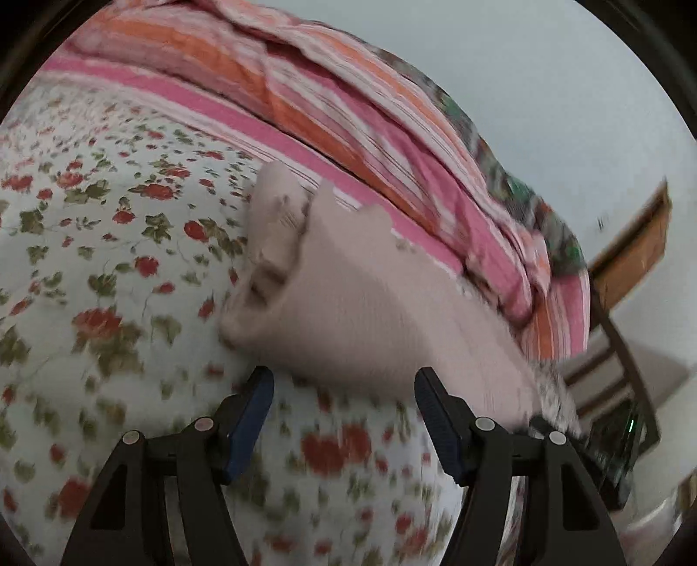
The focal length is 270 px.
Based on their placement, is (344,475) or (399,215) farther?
(399,215)

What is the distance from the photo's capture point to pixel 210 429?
68mm

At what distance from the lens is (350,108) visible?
0.310 m

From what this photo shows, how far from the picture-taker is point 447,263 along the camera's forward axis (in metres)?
0.470

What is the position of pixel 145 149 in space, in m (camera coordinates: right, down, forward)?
(-0.170, -0.131, 0.153)

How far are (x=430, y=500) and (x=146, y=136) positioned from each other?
36.8cm

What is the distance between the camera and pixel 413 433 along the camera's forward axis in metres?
0.153

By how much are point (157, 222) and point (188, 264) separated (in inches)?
1.51

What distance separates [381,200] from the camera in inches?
16.28

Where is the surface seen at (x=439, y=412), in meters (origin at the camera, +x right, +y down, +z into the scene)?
(0.034, 0.039, 0.086)

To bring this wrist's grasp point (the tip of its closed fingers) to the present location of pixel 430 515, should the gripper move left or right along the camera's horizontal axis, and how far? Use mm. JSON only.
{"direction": "right", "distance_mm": 53}

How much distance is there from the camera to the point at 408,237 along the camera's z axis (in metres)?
0.413

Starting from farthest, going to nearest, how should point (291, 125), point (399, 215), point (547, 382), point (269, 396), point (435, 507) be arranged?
point (547, 382) → point (399, 215) → point (291, 125) → point (435, 507) → point (269, 396)

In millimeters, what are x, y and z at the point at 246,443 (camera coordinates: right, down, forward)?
(-32, 46, 75)

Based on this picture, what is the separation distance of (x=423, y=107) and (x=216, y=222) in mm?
391

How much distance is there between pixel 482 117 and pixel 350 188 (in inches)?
18.53

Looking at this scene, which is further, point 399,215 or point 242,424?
point 399,215

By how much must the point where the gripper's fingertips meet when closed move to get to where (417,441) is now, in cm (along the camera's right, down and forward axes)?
(4.6, 5.3, 1.9)

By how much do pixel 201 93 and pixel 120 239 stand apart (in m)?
0.325

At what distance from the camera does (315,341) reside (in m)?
0.117

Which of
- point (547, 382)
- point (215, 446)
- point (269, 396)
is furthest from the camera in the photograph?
point (547, 382)

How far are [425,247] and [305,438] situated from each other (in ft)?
1.301

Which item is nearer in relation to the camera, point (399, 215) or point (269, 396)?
point (269, 396)

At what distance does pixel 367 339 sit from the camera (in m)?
0.128

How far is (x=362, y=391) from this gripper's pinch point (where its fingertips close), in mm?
21

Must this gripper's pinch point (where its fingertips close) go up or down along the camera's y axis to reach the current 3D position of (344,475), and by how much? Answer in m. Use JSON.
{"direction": "down", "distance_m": 0.047}

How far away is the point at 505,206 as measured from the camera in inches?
22.41
